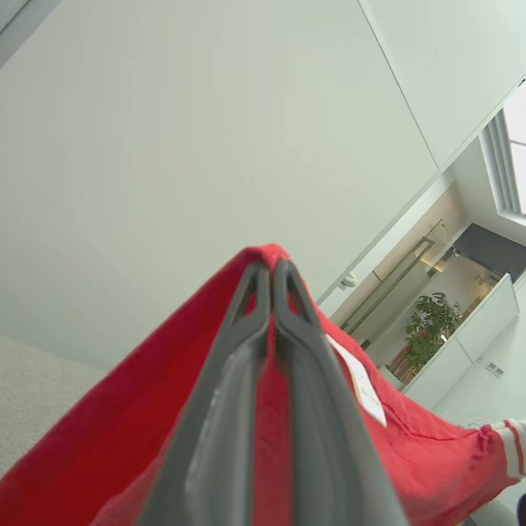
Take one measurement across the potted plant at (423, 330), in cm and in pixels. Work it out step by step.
Real span: about 74.6 cm
Opposite edges: (405, 352), (448, 300)
Span in pixels = sqrt((448 - 405)^2 + (352 - 300)^2) = 67 px
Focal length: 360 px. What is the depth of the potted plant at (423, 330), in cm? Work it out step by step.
Distance from the camera = focal length * real span / span in pixels = 360 * 74.6 / 67 = 400.8 cm
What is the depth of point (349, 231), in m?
1.009
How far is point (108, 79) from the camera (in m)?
0.603
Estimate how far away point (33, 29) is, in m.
0.531
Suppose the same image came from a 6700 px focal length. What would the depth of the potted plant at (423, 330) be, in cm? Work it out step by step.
Distance from the camera = focal length * real span / span in pixels = 6700 * 74.6 / 67 = 7460.0 cm
